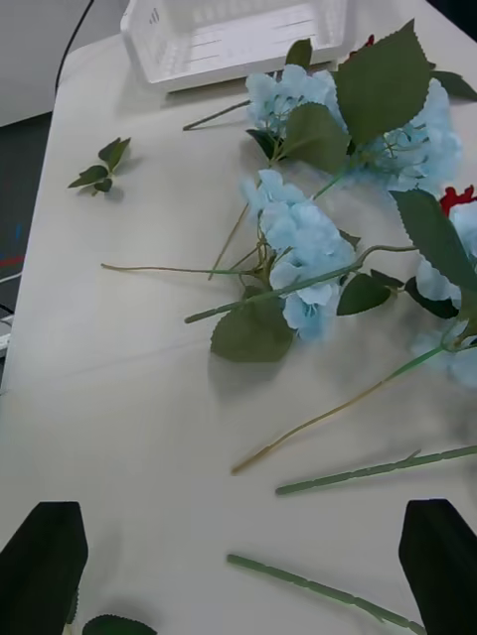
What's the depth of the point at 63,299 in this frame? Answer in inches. Approximately 19.2 inches.
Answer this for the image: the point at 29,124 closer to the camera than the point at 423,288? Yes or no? No.
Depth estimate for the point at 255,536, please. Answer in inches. Approximately 12.1 inches.
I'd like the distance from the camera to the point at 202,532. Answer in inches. Approximately 12.5 inches.
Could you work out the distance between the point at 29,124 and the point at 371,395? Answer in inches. Approximately 112.1 inches.
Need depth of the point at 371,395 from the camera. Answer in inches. Approximately 13.6 inches.
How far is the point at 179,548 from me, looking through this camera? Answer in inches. Approximately 12.3 inches.
